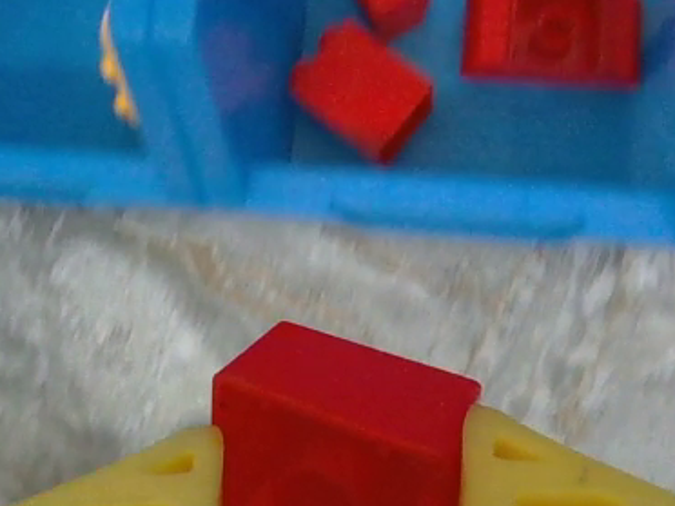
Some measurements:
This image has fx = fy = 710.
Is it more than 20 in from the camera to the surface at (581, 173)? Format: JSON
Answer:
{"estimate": false}
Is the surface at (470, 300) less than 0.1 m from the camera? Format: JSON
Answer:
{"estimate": false}
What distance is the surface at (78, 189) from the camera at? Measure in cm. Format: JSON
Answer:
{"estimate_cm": 23.0}
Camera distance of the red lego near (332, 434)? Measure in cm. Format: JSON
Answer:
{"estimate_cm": 8.5}
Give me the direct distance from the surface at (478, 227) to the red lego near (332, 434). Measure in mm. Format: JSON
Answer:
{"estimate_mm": 138}
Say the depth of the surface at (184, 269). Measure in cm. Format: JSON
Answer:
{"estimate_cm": 27.9}
